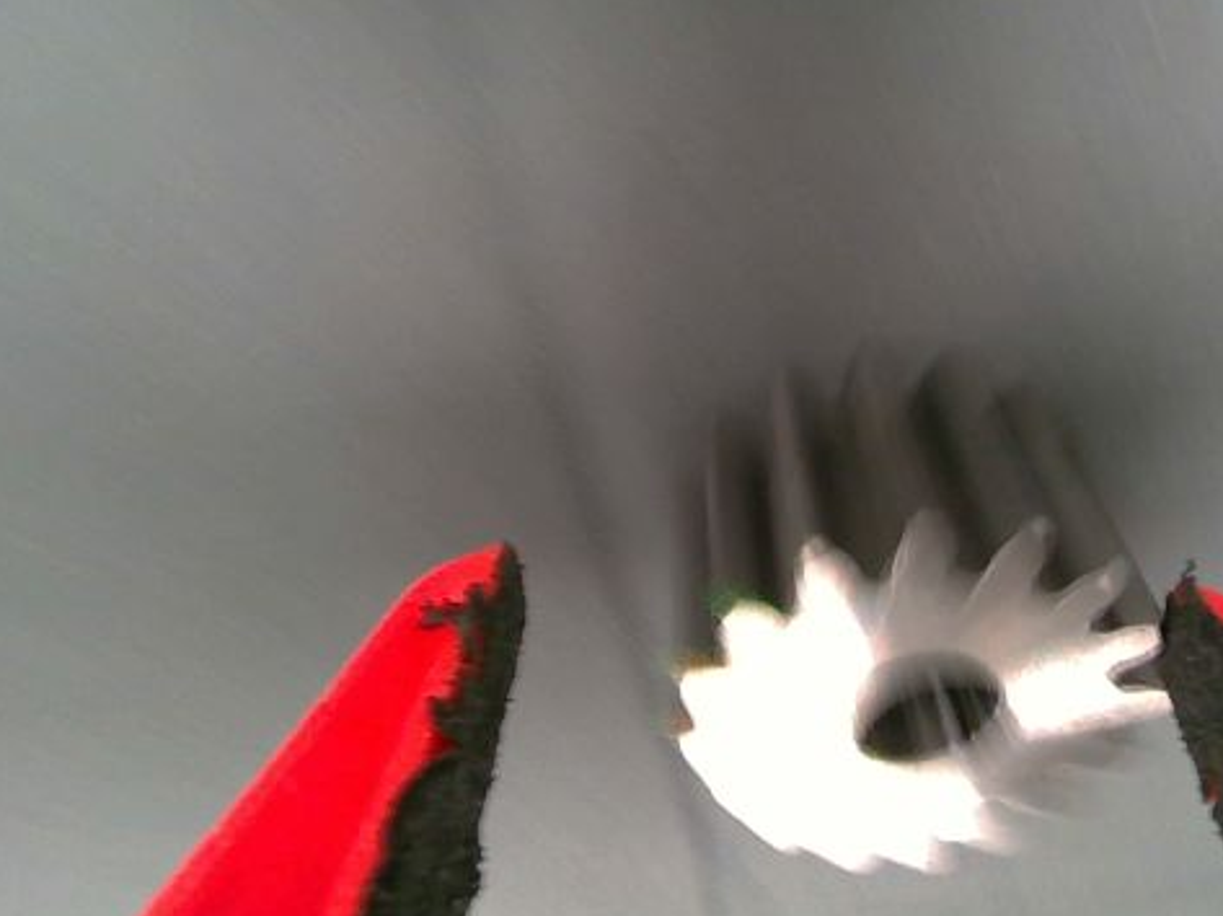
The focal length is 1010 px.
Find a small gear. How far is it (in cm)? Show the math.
Location: (1004, 658)
Endpoints: (804, 549), (1030, 806)
Size in the image = sqrt((1030 - 804)^2 + (806 - 549)^2) = 342 px
Actual size: about 3.6 cm
Depth = focal length * actual size / size in the image = 1010 * 3.6 / 342 = 10.6 cm
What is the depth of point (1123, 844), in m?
0.177
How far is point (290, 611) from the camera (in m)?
0.131
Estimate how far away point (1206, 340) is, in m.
0.117
